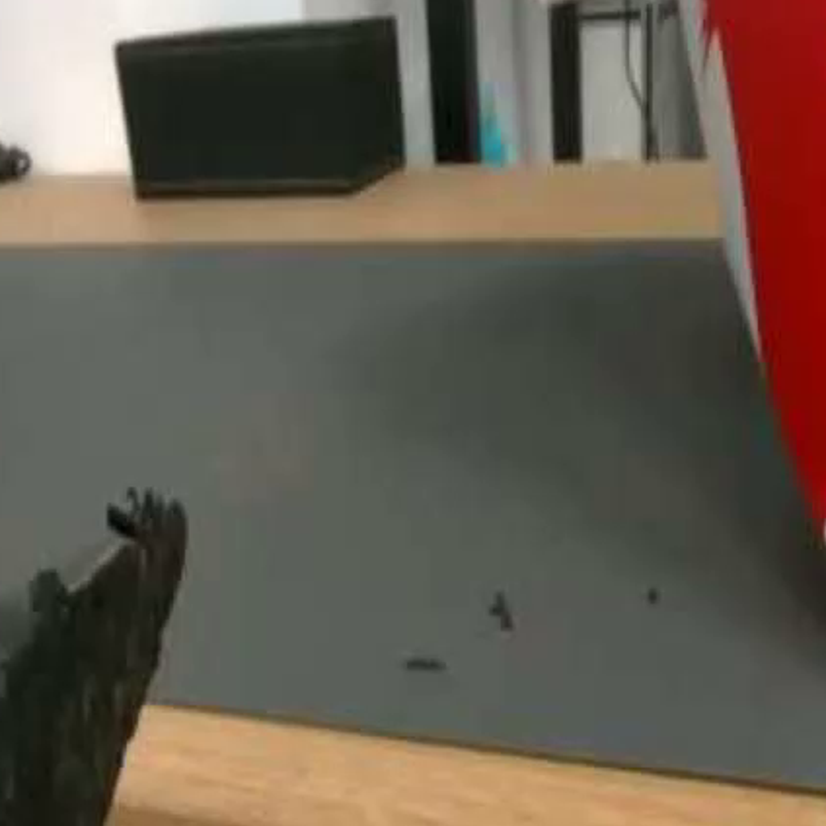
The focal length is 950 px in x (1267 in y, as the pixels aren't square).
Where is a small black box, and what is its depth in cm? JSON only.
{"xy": [289, 108], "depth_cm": 74.8}
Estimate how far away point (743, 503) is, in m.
0.33
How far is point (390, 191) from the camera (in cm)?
76.1
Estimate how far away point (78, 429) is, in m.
0.42
